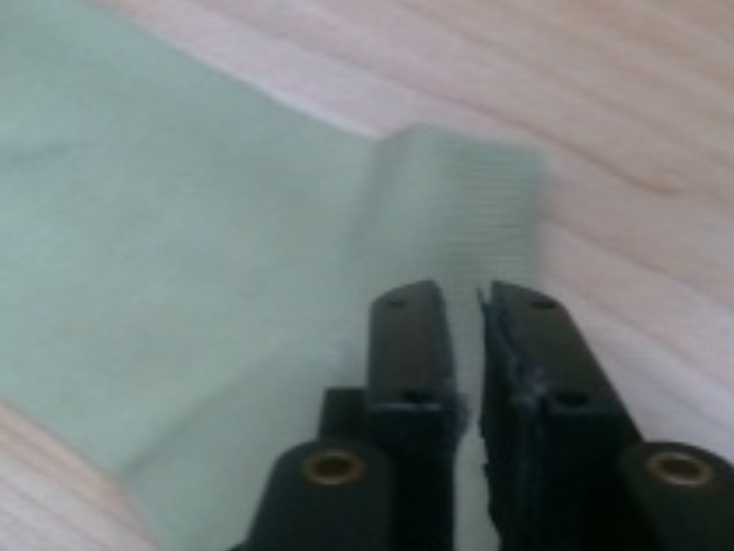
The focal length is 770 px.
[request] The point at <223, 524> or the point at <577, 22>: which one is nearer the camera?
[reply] the point at <223, 524>
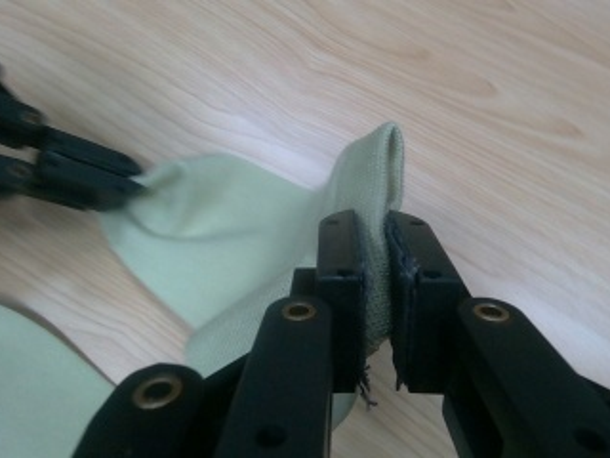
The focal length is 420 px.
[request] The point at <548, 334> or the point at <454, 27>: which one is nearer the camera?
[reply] the point at <548, 334>
